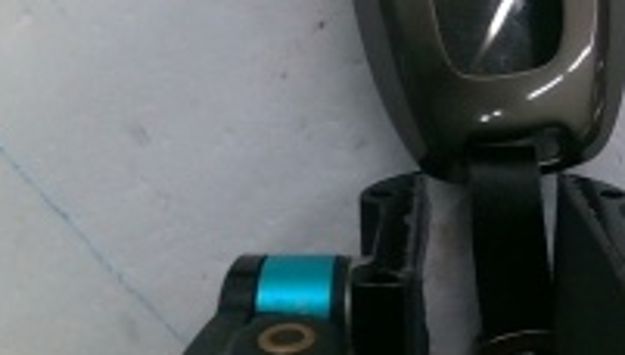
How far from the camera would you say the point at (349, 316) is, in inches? 3.0 inches from the camera.
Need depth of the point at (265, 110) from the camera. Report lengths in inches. Depth: 4.7 inches.
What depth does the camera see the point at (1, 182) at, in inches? 5.1 inches.
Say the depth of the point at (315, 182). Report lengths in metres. Close to 0.117 metres.
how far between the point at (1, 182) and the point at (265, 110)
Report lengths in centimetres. Approximately 4.9 centimetres.
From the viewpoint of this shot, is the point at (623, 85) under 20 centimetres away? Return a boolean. true
